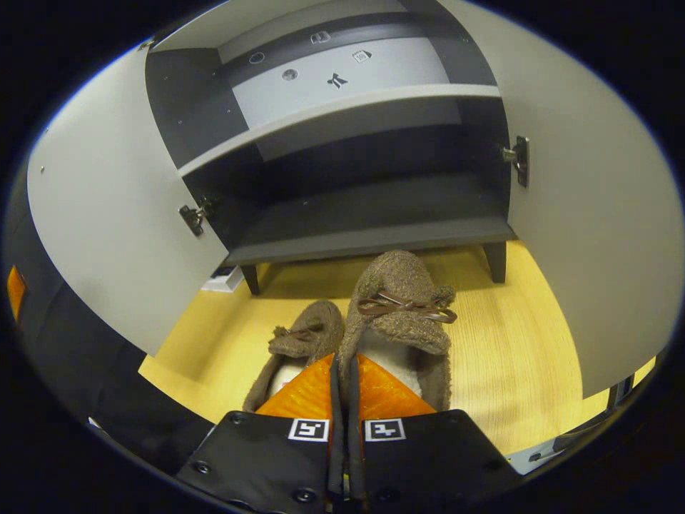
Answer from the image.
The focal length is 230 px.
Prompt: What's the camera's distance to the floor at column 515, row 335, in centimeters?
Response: 23 centimeters

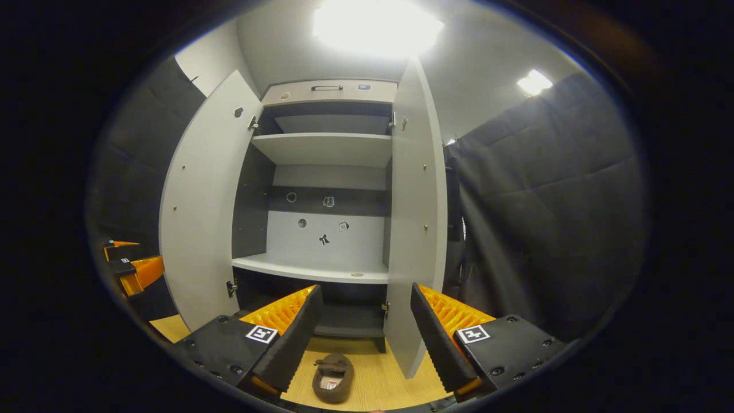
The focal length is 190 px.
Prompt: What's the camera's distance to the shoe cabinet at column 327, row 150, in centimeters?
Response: 62 centimeters

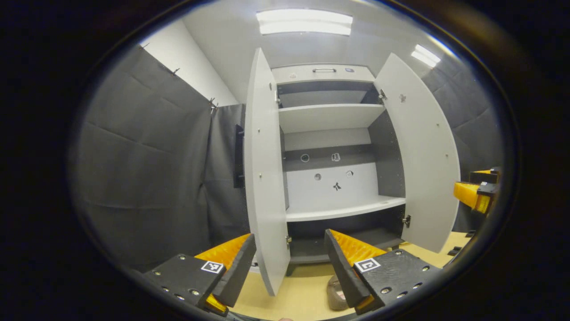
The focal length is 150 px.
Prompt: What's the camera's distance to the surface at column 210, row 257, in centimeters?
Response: 8 centimeters

